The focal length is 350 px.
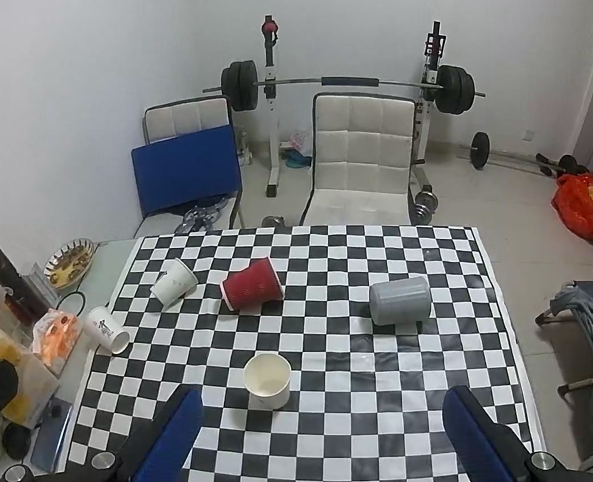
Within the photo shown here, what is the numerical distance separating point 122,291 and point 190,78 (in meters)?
1.673

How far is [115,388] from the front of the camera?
576 millimetres

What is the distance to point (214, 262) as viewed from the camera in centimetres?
80.4

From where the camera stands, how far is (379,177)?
56.60 inches

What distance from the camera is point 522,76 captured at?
6.716 ft

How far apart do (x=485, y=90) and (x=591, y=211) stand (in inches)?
46.46

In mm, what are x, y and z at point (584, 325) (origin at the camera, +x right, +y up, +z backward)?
(1225, -307, -1059)

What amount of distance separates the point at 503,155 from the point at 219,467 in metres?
3.029

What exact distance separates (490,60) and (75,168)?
2.611m

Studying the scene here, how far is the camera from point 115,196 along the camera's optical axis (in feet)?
4.058

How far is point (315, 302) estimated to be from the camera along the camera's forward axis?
2.292 feet

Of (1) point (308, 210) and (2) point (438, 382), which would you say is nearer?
(2) point (438, 382)

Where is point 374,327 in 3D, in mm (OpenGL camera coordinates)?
(152, -167, -644)

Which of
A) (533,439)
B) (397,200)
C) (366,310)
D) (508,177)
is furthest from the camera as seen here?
(508,177)

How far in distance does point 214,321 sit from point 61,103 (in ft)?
2.862

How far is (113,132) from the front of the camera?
46.80 inches

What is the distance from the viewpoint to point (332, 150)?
1405 mm

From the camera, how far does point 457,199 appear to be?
2.158 meters

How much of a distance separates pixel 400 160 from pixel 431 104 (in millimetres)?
1103

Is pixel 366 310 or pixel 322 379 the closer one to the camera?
pixel 322 379

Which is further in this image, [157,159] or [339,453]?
[157,159]

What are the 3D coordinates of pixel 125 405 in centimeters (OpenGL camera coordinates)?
(-33.6, -29.8, -55.0)

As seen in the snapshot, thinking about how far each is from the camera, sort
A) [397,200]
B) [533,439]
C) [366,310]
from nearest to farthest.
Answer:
[533,439], [366,310], [397,200]
